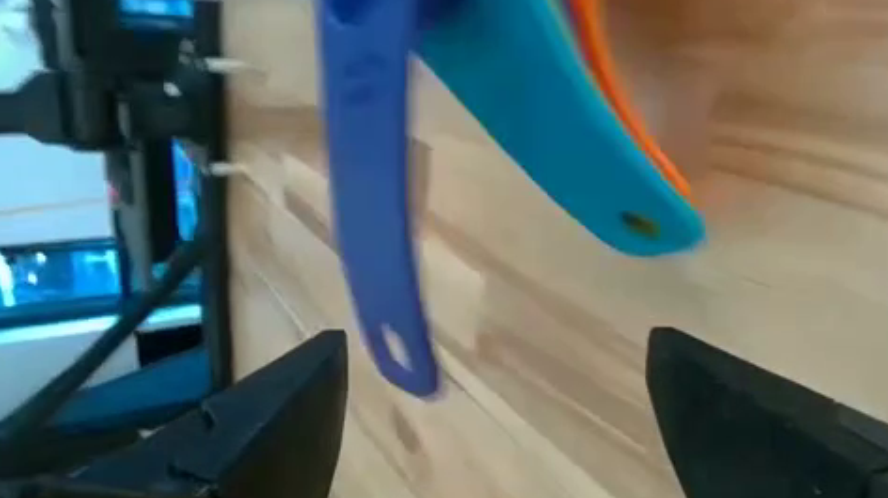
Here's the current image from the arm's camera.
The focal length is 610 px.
Query: Point to the teal handle, then give the depth in cm.
Result: column 587, row 155, 12.7 centimeters
